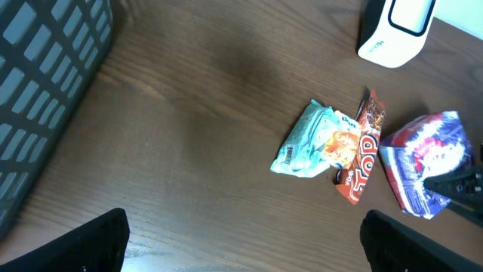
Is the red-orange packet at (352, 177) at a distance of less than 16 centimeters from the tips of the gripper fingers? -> No
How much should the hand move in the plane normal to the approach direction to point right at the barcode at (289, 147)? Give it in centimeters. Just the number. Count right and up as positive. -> [6.2, -8.9]
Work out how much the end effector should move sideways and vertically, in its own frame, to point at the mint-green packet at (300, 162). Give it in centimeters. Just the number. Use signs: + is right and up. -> [7.4, -9.8]
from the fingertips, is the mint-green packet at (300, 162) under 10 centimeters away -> No
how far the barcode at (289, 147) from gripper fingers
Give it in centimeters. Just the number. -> 24.9
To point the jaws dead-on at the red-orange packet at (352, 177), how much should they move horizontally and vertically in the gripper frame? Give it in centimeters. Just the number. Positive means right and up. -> [15.7, -13.5]
